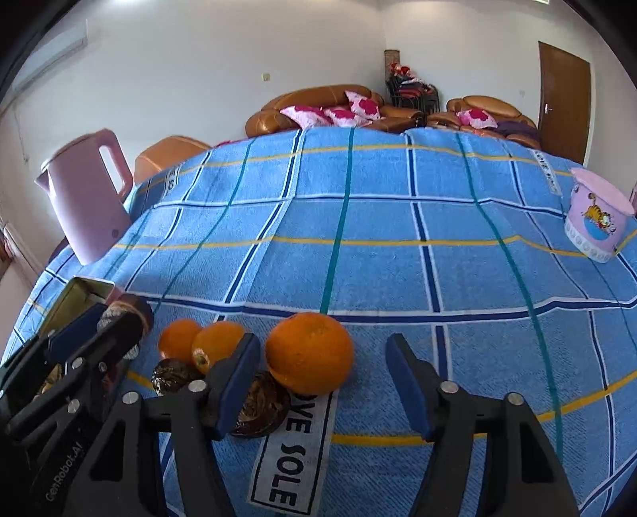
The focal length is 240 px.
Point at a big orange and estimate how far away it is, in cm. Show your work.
Position in the image: (308, 348)
Opposite edges: (265, 353), (354, 353)
Span in the image = 354 − 265 = 89 px
Actual span ≈ 4.4 cm
Depth = focal length × actual span / span in the image = 240 × 4.4 / 89 = 11.9 cm
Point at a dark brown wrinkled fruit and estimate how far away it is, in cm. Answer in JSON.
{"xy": [266, 406], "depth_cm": 10.5}
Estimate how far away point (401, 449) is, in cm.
9.5
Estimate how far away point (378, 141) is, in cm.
27.7
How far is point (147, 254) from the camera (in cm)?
25.8
